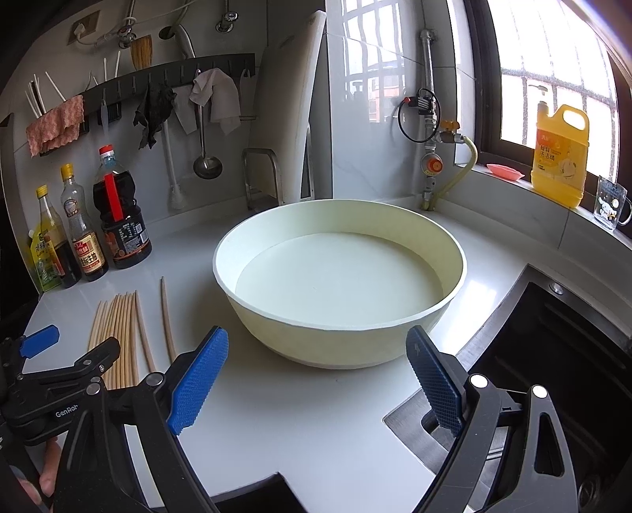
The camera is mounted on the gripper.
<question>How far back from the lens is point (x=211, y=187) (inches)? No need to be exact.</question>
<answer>Around 22 in.</answer>
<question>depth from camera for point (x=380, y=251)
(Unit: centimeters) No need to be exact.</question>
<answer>36 cm, roughly.</answer>
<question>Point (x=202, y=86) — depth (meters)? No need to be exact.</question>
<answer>0.36 m from the camera.</answer>
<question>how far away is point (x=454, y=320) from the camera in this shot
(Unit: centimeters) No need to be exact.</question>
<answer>Somewhere near 26 cm.</answer>
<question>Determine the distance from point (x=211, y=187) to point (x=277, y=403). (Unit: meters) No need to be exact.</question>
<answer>Close to 0.55 m.</answer>
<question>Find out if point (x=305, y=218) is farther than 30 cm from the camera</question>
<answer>yes</answer>
